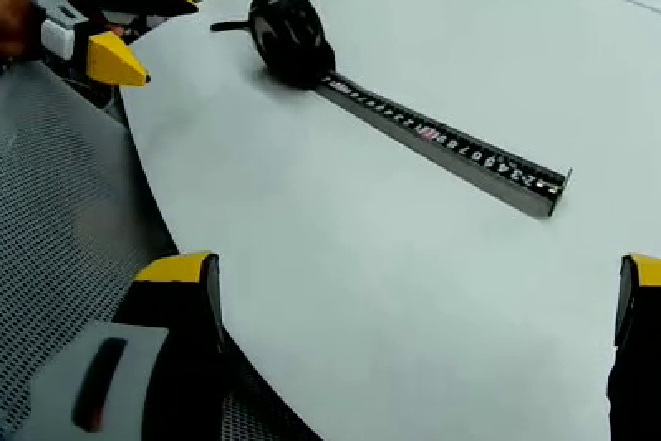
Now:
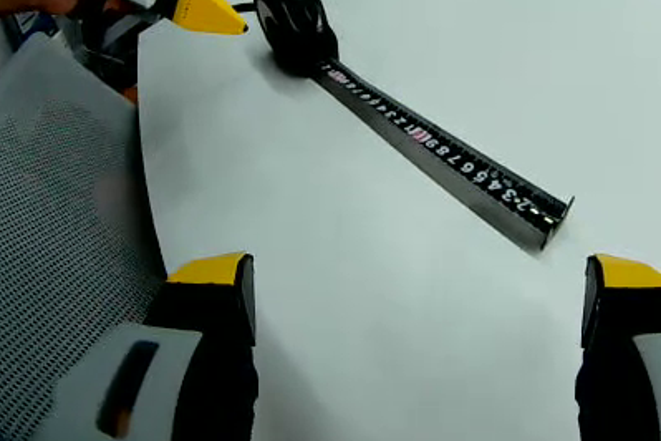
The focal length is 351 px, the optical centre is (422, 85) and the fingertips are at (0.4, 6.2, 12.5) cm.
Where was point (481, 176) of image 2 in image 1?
[489, 162]
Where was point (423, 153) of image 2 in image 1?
[434, 148]
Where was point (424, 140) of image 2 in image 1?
[434, 136]
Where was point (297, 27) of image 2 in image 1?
[299, 41]
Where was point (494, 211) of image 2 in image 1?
[504, 189]
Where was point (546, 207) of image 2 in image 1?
[548, 180]
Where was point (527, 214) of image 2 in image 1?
[534, 188]
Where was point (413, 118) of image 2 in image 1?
[419, 119]
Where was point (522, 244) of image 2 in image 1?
[532, 212]
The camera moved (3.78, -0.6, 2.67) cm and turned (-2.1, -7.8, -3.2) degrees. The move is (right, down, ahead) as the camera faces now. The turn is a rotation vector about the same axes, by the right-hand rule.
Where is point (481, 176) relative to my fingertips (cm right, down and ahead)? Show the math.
In image 1: (489, 162)
Lens distortion: small
Without the rotation = (489, 162) rotated by (2.1, 7.8, 3.2) degrees = (535, 156)
Shift in x = 535 - 481 = 54 px
Pixels from centre = 535 - 422 = 113 px
Depth = (focal length * move right - pixels from centre * move ahead) / shift = (351 * 3.78 - 113 * 2.67) / 54 = (1326.78 - 301.71) / 54 = 1025.07 / 54 = 19.0 cm
Right of the camera ≈ 3.3 cm
Down from the camera ≈ 5.1 cm
From the fingertips = (right, down, depth) - fingertips = (3.3, 5.1, 19.0) - (0.4, 6.2, 12.5) = (2.9, -1.1, 6.5) cm
Between the fingers? no
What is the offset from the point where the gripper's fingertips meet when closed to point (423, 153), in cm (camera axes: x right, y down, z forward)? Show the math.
In image 1: (434, 148)
Lens distortion: small
Without the rotation = (434, 148) rotated by (2.1, 7.8, 3.2) degrees = (479, 137)
Shift in x = 479 - 423 = 56 px
Pixels from centre = 479 - 422 = 57 px
Depth = (focal length * move right - pixels from centre * move ahead) / shift = (351 * 3.78 - 57 * 2.67) / 56 = (1326.78 - 152.19) / 56 = 1174.59 / 56 = 21.0 cm
Right of the camera = (x - centre x) * depth / focal length = (423 - 422) * 21.0 / 351 = 0.1 cm
Down from the camera = (y - centre y) * depth / focal length = (153 - 85) * 21.0 / 351 = 4.1 cm
From the fingertips = (right, down, depth) - fingertips = (0.1, 4.1, 21.0) - (0.4, 6.2, 12.5) = (-0.3, -2.1, 8.5) cm
Between the fingers? no
